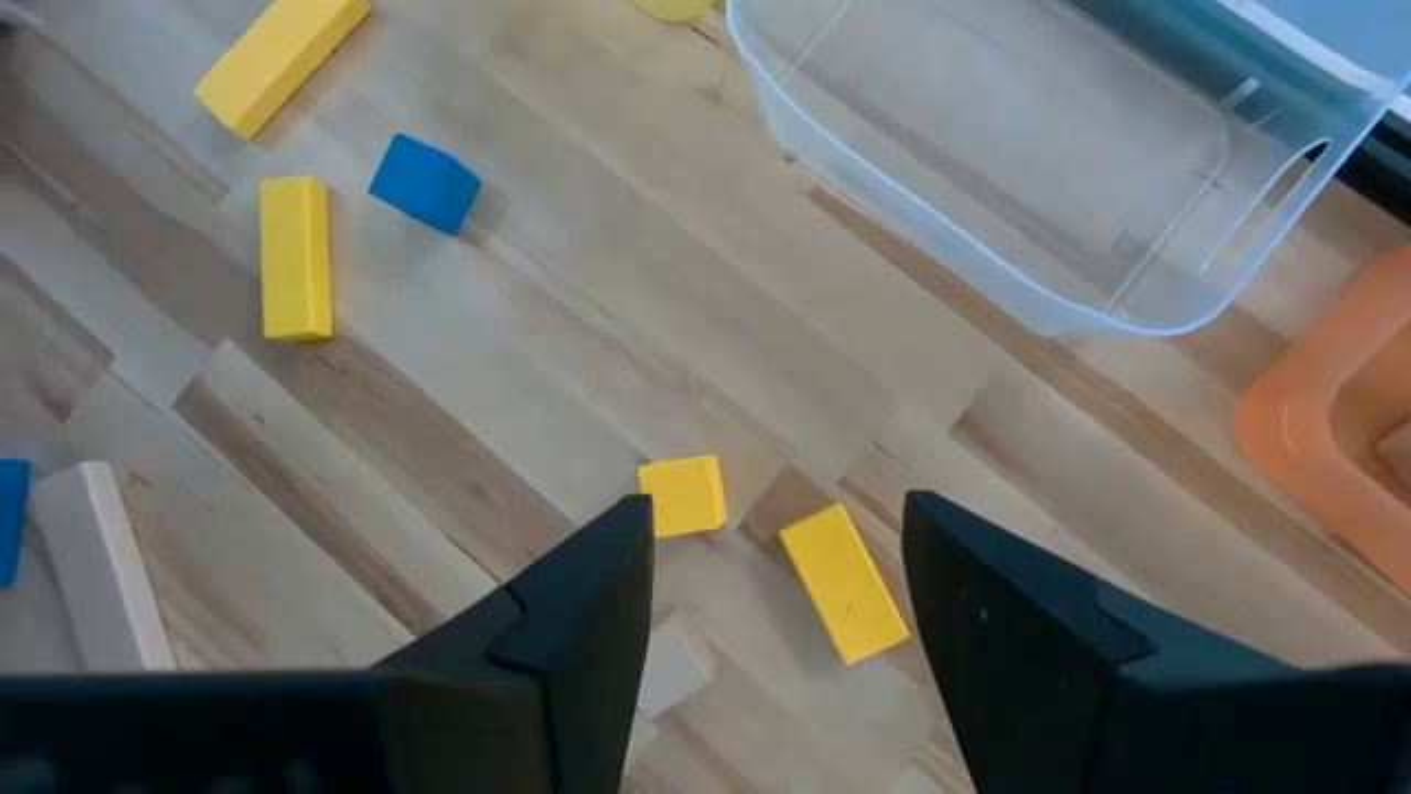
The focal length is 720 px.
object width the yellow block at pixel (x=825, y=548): 3 centimeters
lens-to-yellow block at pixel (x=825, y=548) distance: 30 centimeters
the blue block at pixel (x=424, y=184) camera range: 31 centimeters
